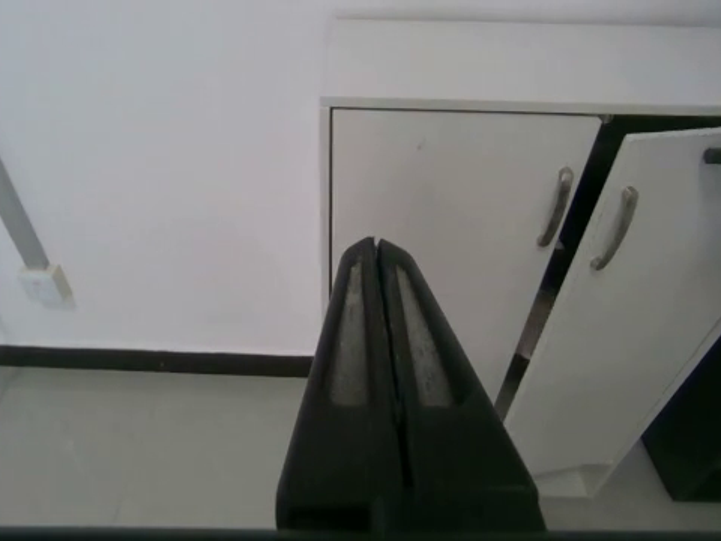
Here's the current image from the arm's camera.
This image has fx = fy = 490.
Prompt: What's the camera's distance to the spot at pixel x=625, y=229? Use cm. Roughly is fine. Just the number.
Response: 52

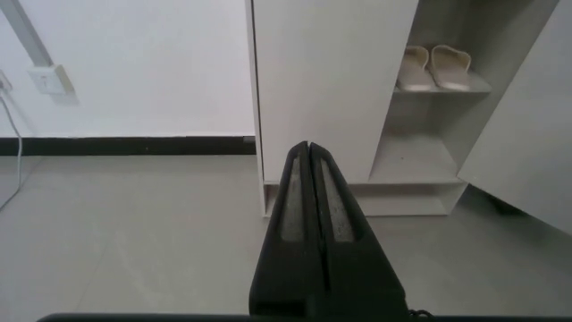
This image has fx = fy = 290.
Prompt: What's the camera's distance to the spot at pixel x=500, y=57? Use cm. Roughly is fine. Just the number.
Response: 58

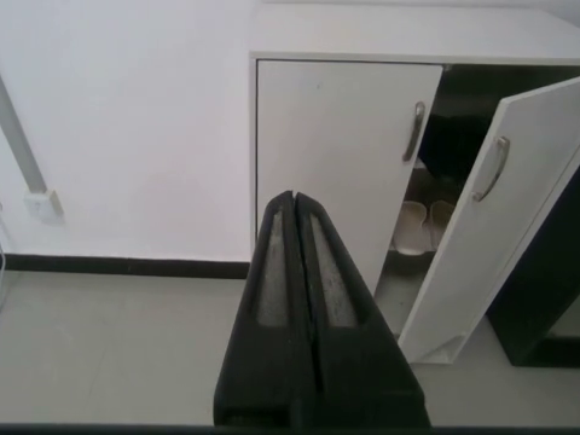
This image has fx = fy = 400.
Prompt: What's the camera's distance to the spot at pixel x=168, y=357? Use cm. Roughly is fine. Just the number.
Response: 100

